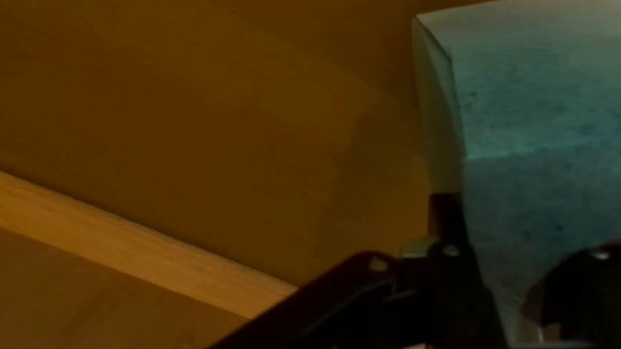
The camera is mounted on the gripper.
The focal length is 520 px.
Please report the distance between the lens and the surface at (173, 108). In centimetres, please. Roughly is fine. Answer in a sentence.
It's about 31 cm away.
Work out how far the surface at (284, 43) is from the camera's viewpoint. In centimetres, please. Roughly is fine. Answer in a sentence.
Its depth is about 29 cm.
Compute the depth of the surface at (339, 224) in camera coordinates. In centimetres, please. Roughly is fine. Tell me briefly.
About 34 cm.
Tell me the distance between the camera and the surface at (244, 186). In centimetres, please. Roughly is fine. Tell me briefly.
Around 34 cm.
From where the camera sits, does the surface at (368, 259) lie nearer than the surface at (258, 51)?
Yep.
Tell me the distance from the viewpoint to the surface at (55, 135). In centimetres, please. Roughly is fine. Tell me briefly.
Estimated at 33 cm.
